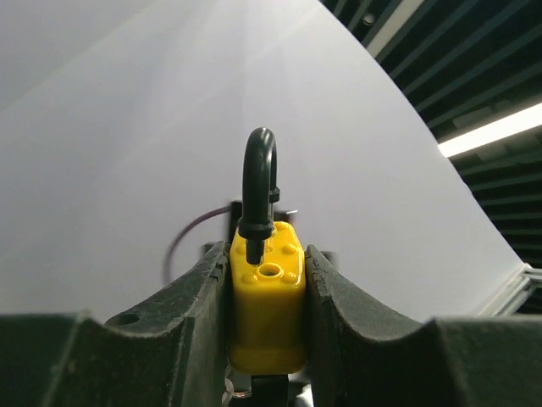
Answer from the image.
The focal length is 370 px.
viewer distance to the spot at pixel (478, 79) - 2.30 m.
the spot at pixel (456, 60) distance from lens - 2.32 m.
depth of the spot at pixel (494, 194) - 2.86 m.
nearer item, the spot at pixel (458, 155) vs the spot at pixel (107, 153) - The spot at pixel (107, 153).
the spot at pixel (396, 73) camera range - 2.74 m.
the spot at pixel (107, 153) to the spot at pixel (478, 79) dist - 2.36 m.
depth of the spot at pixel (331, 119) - 0.80 m.
